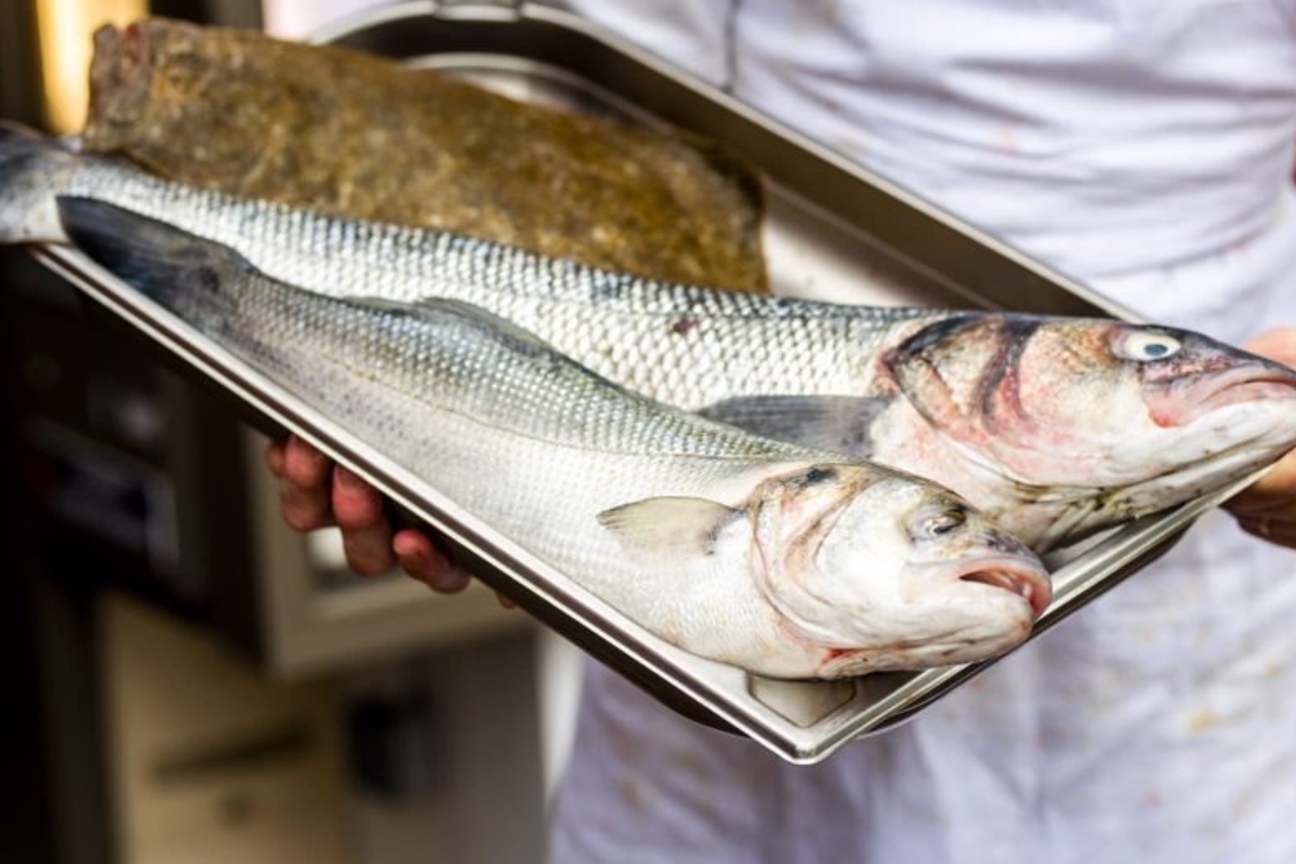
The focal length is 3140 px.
The camera is separated from the brown textured fish fillet by 4.6 feet.
In real life, the brown textured fish fillet is about 1.0 feet long.
